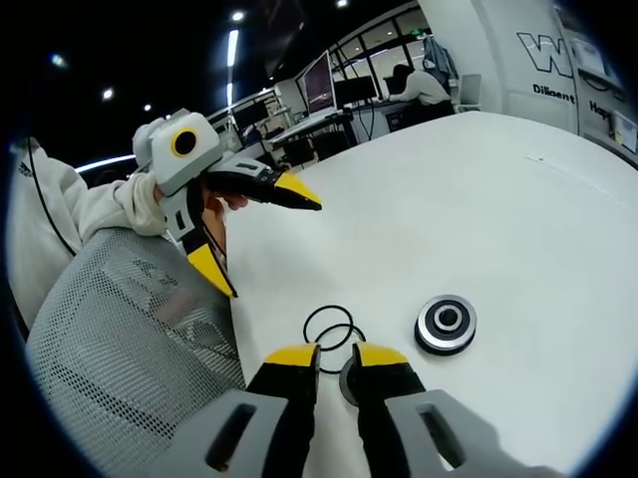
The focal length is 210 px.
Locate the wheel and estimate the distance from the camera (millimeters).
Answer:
[446,323], 115 millimeters

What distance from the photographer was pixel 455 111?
1498mm

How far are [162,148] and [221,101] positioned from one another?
544.2 cm

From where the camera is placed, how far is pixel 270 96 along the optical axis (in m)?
3.953

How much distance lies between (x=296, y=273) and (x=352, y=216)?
11.2 centimetres

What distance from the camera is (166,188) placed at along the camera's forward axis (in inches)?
5.99

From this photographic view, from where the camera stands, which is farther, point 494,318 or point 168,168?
point 168,168

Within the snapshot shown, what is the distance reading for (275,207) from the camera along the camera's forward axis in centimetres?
41.1

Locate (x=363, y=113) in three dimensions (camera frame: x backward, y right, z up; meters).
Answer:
(-1.835, 0.356, 1.347)

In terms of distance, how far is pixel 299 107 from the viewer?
409.0 centimetres

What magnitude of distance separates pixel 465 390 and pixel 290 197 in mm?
205

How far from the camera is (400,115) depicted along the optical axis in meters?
1.737

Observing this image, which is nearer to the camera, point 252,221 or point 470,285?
point 470,285

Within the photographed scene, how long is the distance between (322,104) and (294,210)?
0.576 metres

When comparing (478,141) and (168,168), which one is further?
(478,141)

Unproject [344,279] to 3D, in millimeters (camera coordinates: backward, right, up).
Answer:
(-203, 16, -34)

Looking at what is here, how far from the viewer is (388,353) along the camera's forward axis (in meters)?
0.089

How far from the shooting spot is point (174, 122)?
0.437ft
